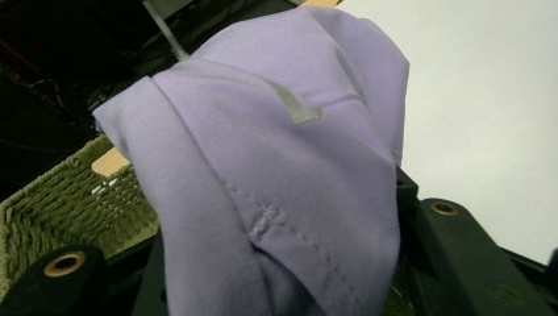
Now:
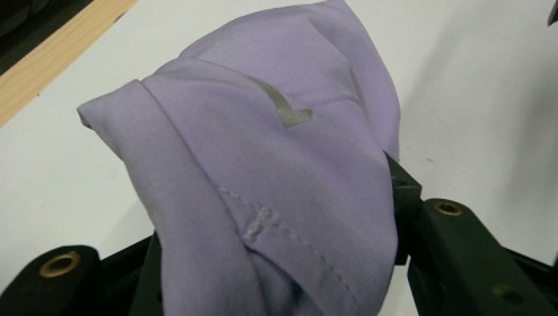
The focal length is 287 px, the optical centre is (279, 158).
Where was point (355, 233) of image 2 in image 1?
moved
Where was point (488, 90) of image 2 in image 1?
out of view
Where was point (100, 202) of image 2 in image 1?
hidden
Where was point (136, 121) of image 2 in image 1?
moved
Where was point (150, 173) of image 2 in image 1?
moved
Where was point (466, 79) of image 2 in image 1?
out of view
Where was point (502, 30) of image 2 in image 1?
out of view
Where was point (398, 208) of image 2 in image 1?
on the gripper
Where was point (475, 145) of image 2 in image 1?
out of view
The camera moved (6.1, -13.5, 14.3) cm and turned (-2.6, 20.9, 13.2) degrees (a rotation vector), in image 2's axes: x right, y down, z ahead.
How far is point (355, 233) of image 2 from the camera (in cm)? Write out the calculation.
Same point in image 1: it moved, so can't triangulate
Estimated depth ≈ 6.6 cm
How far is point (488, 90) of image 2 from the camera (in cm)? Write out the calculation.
Same point in image 1: out of view, so can't triangulate
Estimated depth ≈ 26.7 cm
